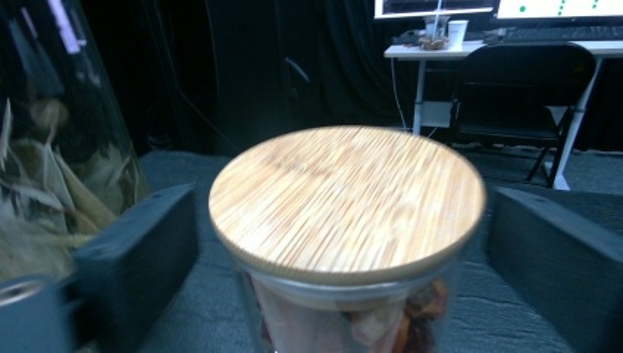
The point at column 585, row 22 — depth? Somewhere near 1.29 m.
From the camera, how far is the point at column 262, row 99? That's 1.59 m.
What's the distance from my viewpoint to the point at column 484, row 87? 1.53 m from the camera.
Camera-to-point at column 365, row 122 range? I'd say 2.22 m.
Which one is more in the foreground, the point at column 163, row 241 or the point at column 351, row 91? The point at column 163, row 241 is closest.
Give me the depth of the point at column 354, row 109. I'd say 2.21 m.
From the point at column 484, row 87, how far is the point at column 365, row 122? I'd say 0.83 m.
